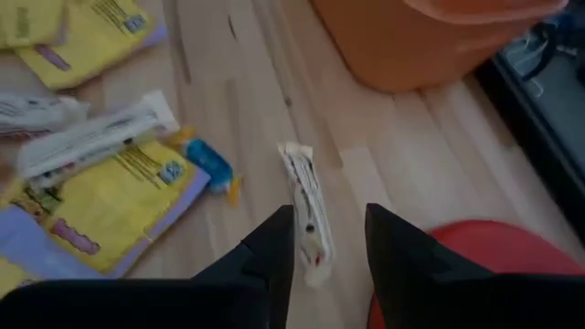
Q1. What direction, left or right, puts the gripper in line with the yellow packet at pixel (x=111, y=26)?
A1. Left

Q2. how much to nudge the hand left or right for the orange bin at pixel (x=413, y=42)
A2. Right by 2.4 inches

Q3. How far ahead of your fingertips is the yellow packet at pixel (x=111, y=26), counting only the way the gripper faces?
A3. Around 4.6 inches

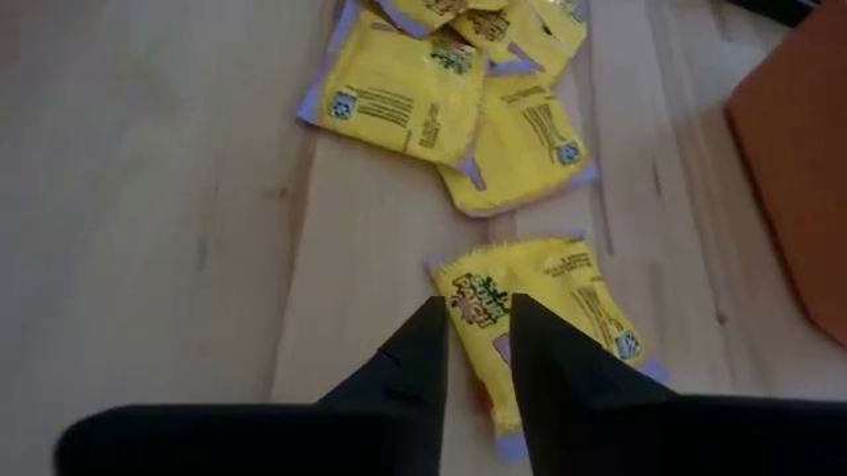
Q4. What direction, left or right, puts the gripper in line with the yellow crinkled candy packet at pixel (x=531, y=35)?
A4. Right

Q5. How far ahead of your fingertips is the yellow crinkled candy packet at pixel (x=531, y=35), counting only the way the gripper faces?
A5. Around 6.8 inches

